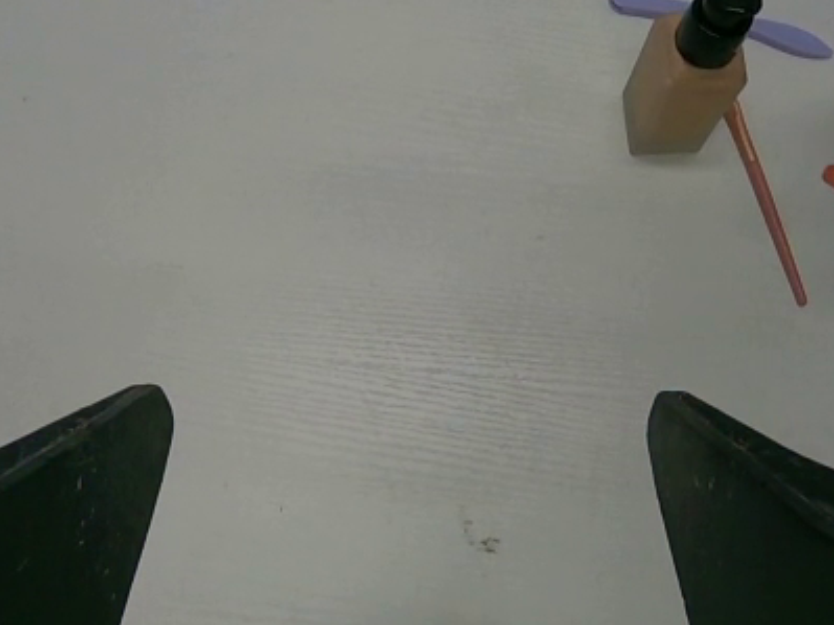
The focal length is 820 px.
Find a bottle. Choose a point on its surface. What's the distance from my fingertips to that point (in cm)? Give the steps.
Where the fingertips would meet: pixel (406, 406), depth ~ 14.9 cm
Bottle: pixel (686, 80), depth ~ 29.8 cm
Forward = object depth - fingertip depth = 29.8 - 14.9 = 14.9 cm
Right of the fingertips ~ 9.7 cm
Down from the fingertips ~ -10.2 cm
Distance = sqrt(forward**2 + right**2 + down**2) = sqrt(14.9**2 + 9.7**2 + (-10.2)**2) = 20.5 cm
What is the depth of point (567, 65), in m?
0.370
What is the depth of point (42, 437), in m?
0.114
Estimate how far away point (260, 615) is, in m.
0.317
